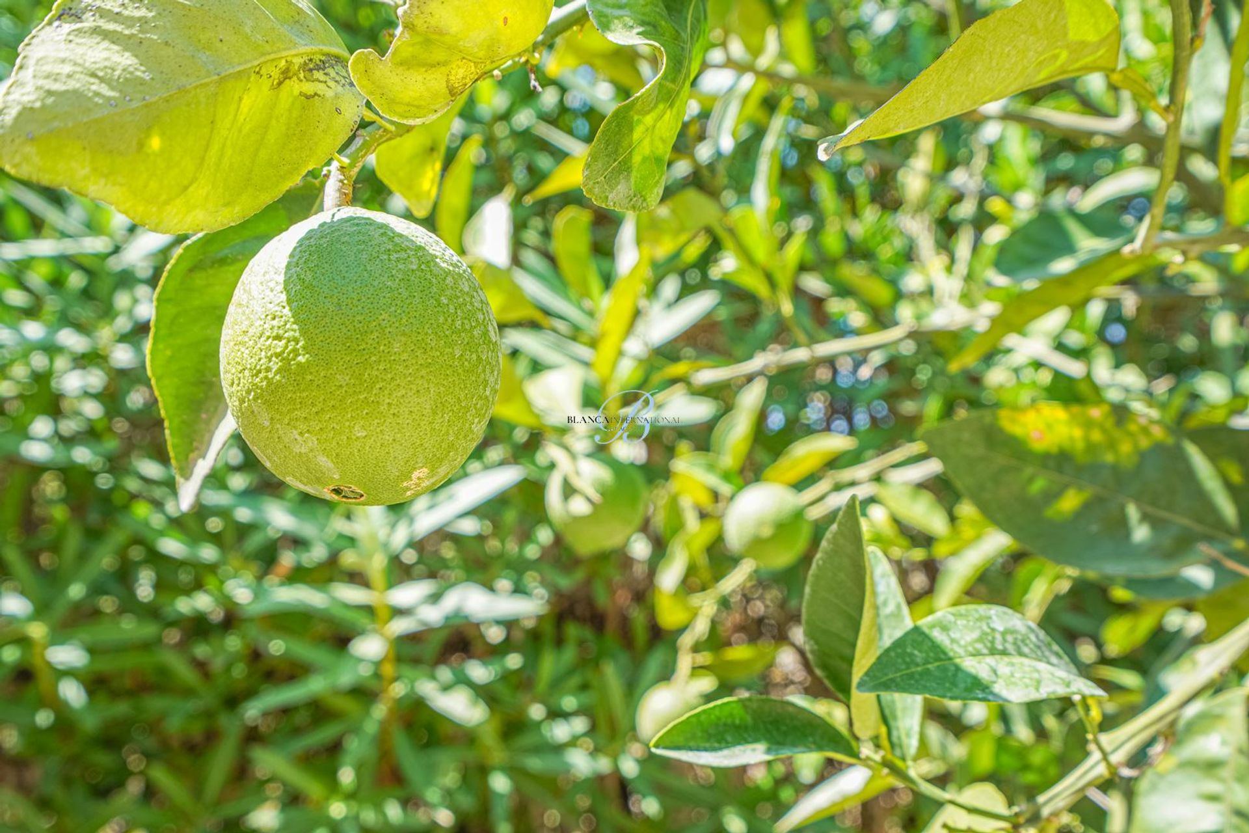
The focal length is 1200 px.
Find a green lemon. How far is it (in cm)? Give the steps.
Location: (359, 357)
Edges: (319, 215), (399, 500)
Size in the image = √((399 − 319)² + (500 − 215)²) = 296 px
Actual size ≈ 6.4 cm
Distance = focal length × actual size / size in the image = 1200 × 6.4 / 296 = 25.9 cm
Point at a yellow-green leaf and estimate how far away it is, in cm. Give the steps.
Location: (200, 338)
Edges: (183, 509), (300, 187)
Size in the image = √((300 − 183)² + (509 − 187)²) = 343 px
Actual size ≈ 8.7 cm
Distance = focal length × actual size / size in the image = 1200 × 8.7 / 343 = 30.4 cm
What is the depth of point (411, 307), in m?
0.260
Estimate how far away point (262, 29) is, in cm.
25.4
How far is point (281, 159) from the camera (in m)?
0.263
